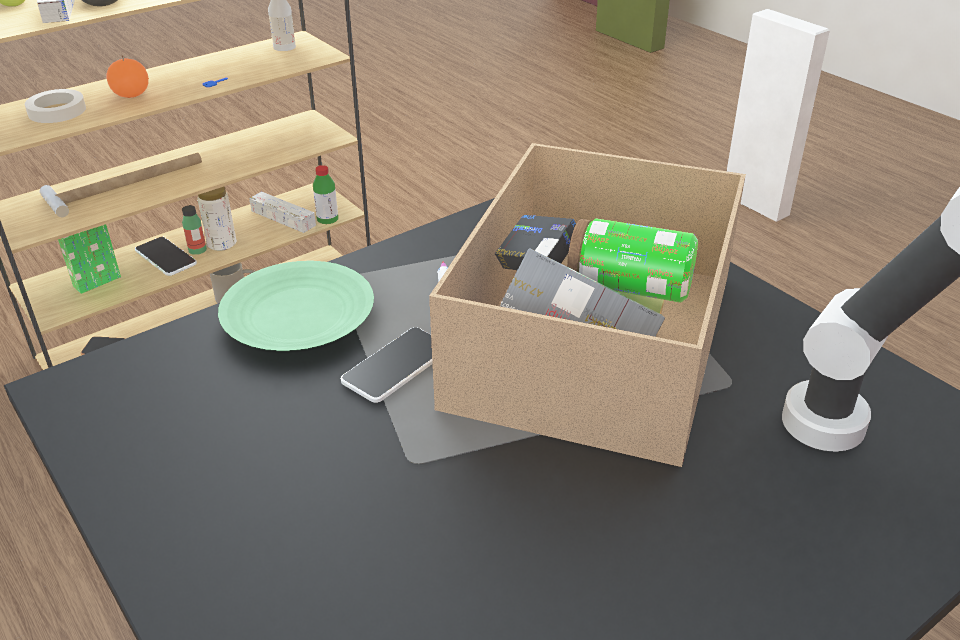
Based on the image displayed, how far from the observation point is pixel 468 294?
3.833 feet

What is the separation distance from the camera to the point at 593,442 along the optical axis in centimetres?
108.9

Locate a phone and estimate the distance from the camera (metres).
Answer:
[391, 366], 1.200 metres

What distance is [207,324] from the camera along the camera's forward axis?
4.236ft

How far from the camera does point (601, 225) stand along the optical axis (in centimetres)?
111.8

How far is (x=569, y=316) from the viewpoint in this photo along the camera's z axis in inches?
42.77

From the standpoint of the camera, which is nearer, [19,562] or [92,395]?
[92,395]

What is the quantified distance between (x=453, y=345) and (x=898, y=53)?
2896mm

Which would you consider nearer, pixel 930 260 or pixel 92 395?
pixel 930 260

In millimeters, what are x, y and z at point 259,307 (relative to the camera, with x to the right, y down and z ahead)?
(-307, -17, 1313)

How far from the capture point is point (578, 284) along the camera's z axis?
1082 mm

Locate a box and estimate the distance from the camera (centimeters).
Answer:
[537, 238], 117.1 centimeters

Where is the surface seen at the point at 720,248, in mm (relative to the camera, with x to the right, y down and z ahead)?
(342, -102, 1337)

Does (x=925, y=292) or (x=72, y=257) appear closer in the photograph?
(x=925, y=292)

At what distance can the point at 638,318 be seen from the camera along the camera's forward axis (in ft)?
3.542

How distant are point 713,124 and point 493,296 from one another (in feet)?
7.221

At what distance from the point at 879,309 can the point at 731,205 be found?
36.0cm

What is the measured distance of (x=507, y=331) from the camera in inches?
40.79

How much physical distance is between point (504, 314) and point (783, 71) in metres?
1.792
